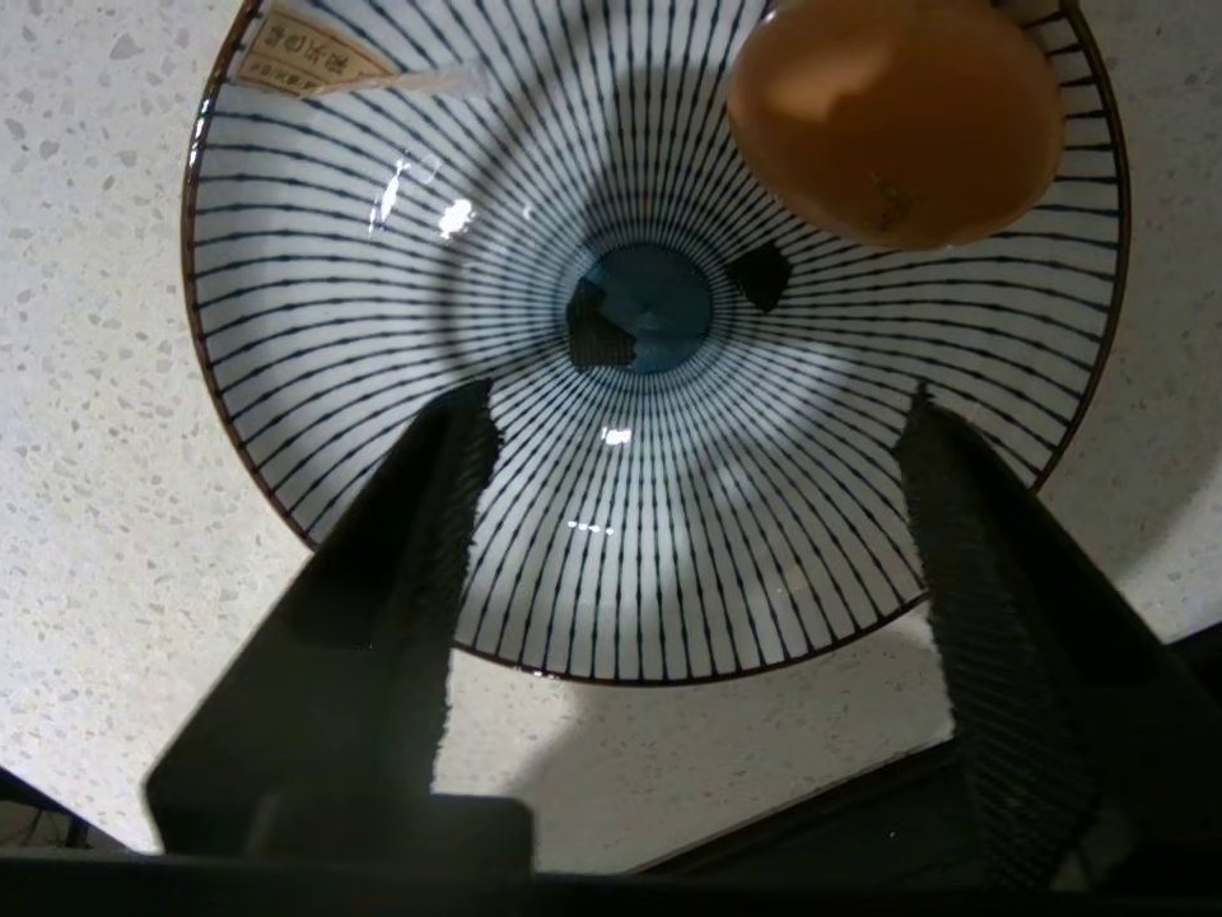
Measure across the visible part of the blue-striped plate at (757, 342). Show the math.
Real size ≈ 19.1 cm
Endpoints: (196, 342), (1111, 342)
Size in the image = 1111 - 196 = 915 px
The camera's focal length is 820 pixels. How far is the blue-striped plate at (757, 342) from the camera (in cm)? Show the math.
Distance from the camera = focal length · real size / size in the image = 820 · 19.1 / 915 = 17.1 cm
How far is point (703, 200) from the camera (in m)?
0.174
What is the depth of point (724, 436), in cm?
19.4
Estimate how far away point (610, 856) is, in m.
0.290
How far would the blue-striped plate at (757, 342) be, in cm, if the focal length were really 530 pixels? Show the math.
Distance from the camera = focal length · real size / size in the image = 530 · 19.1 / 915 = 11.1 cm
